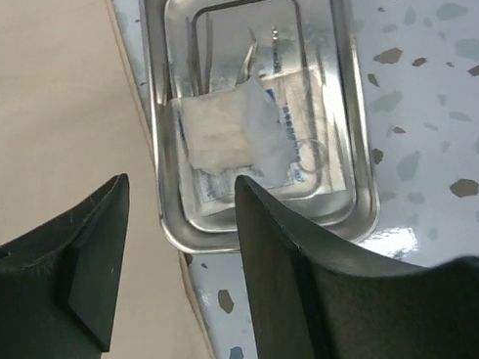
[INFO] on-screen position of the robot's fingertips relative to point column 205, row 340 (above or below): above
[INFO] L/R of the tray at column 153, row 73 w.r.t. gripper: left
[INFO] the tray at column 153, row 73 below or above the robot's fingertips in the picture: above
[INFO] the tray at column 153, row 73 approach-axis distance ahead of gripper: 0.165 m
